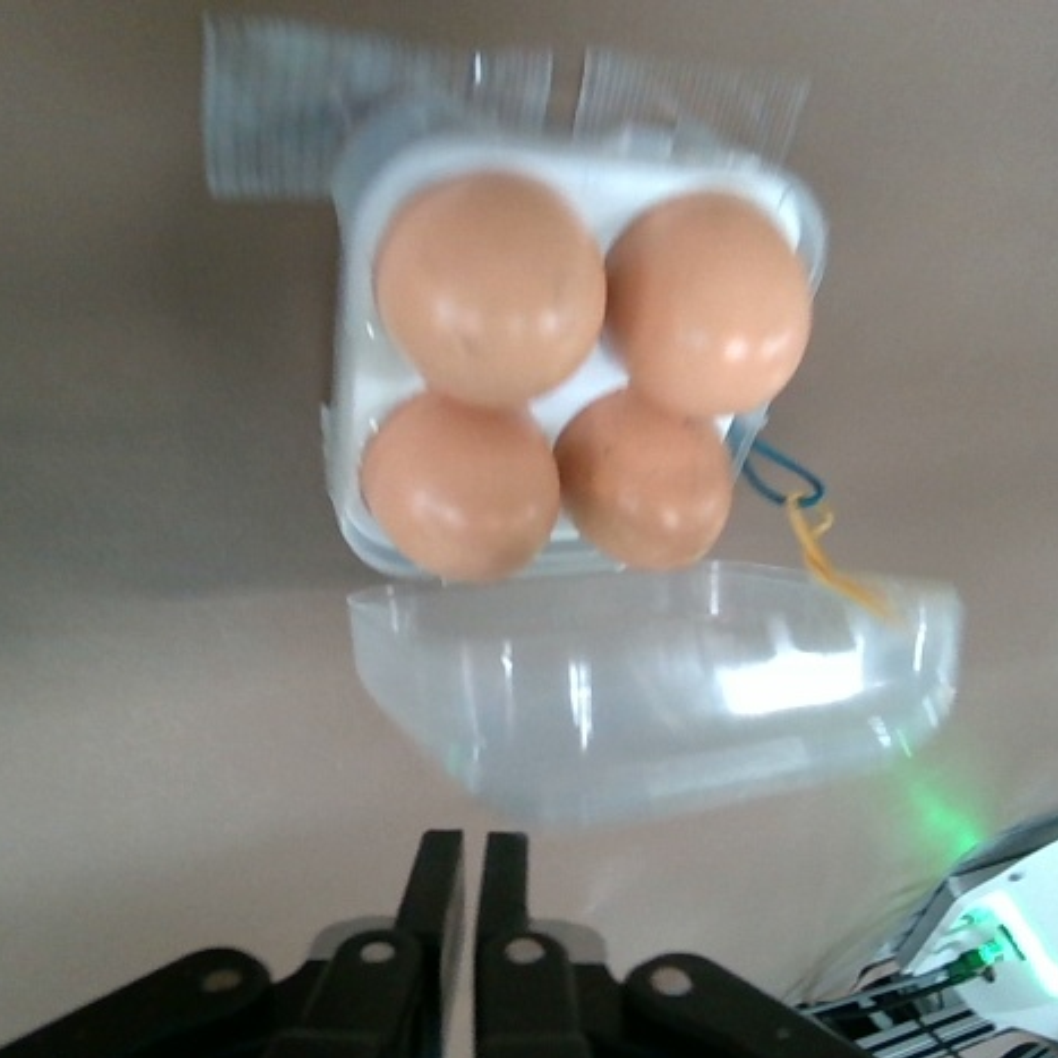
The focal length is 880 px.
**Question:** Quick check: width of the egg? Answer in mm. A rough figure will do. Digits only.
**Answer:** 43

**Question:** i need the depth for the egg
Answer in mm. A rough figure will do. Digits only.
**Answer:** 165

